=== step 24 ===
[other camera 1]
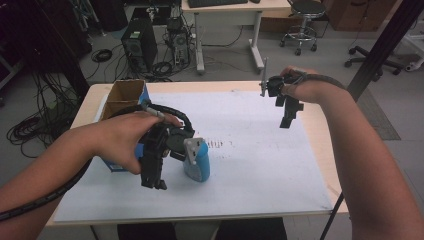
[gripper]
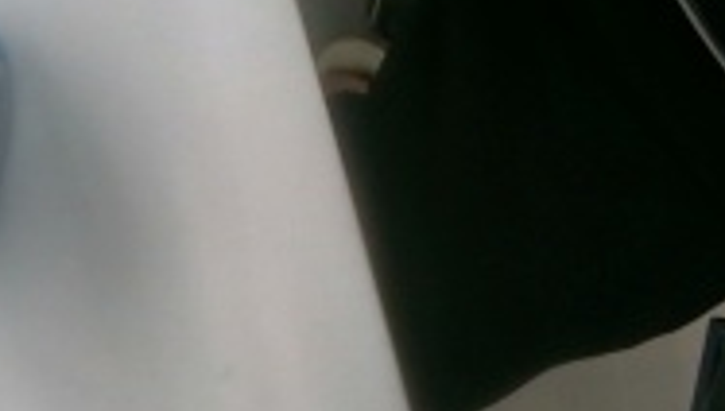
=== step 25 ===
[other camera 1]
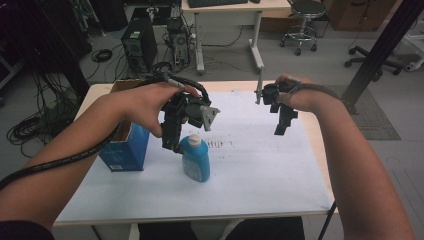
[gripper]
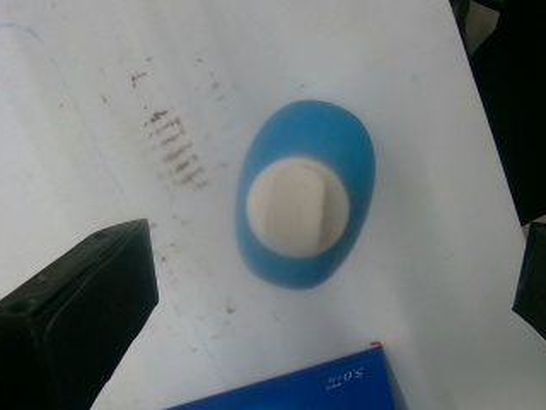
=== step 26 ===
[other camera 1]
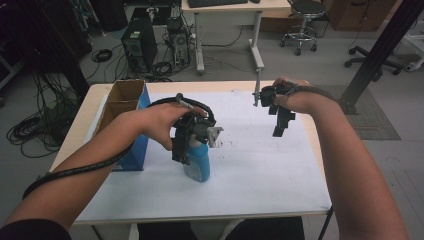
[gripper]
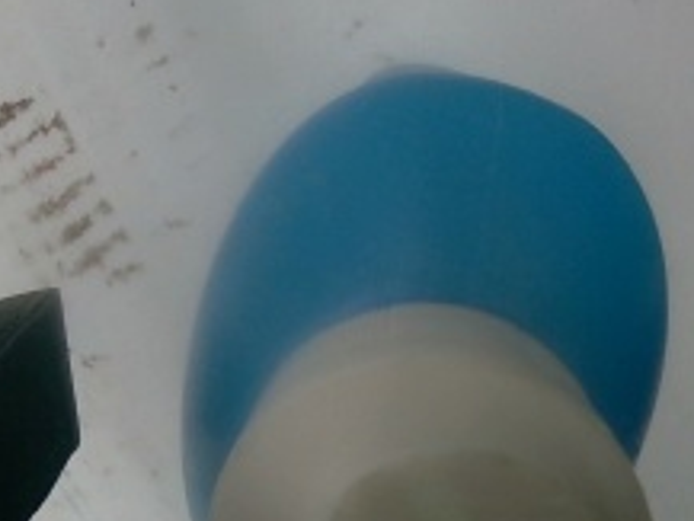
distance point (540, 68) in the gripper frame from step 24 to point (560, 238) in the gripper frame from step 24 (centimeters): 9
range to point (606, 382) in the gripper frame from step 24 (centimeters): 108
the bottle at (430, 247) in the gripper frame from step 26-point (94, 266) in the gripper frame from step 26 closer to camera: bottle at (430, 247) in the gripper frame from step 26
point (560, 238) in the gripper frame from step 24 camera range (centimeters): 46
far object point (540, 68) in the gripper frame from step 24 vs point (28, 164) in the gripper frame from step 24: point (540, 68) in the gripper frame from step 24
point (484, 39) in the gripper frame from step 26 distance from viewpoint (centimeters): 22
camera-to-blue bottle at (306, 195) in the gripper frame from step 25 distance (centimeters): 11
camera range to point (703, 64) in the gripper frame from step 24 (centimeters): 42
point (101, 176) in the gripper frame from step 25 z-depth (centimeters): 33
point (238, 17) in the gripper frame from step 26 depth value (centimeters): 22
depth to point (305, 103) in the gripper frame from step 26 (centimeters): 23
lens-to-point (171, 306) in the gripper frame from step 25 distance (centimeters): 35
